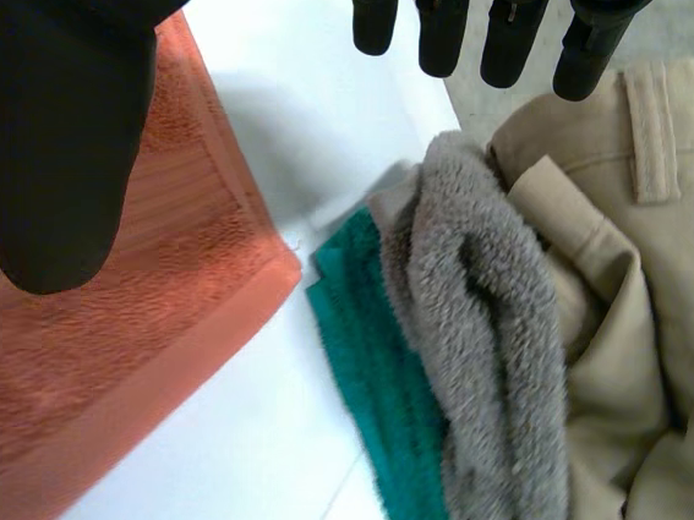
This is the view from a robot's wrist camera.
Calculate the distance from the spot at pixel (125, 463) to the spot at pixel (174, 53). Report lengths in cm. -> 15.5
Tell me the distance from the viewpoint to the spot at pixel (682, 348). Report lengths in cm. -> 16.8
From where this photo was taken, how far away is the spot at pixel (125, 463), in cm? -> 14.3
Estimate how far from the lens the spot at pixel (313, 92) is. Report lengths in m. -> 0.289
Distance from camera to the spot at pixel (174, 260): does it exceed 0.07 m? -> yep
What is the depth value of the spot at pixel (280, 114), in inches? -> 10.0
